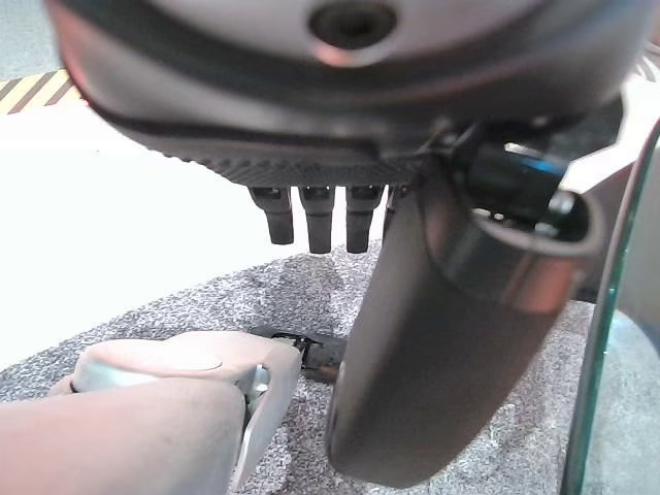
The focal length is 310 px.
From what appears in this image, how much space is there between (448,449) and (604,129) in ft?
0.215

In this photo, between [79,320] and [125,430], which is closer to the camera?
[125,430]

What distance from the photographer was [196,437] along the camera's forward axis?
0.410 feet

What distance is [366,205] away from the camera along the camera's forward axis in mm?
153

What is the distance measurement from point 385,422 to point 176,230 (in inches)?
19.98

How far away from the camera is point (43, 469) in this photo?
0.076 metres

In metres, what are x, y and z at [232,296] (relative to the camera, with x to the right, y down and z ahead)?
(-0.171, 0.055, 0.473)

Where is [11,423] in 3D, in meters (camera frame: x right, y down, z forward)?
(-0.095, 0.046, 0.086)

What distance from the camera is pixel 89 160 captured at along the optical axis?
496mm

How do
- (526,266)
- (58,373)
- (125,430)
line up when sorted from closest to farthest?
(526,266) < (125,430) < (58,373)

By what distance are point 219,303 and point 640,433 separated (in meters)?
0.720

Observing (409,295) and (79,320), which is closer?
(409,295)

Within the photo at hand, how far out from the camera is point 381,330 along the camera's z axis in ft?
0.191

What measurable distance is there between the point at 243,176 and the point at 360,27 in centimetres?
4.6

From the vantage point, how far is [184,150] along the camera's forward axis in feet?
0.203

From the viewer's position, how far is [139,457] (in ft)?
0.321

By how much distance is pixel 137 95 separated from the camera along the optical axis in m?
0.052

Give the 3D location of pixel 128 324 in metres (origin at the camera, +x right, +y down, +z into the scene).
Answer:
(-0.307, 0.091, 0.442)

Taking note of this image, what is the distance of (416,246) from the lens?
0.167 feet

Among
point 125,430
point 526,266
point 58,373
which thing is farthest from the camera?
point 58,373

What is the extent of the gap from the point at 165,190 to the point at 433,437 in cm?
55.3

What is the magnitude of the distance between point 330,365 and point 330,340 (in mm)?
35

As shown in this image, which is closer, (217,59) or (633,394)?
(217,59)
